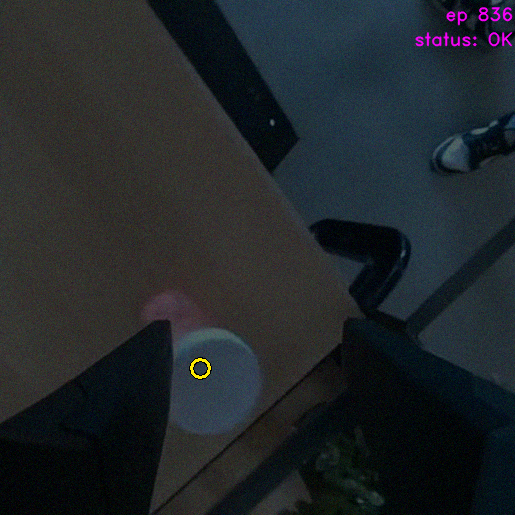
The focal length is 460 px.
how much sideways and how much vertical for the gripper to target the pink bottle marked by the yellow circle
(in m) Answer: left: 0.015, then down: 0.010
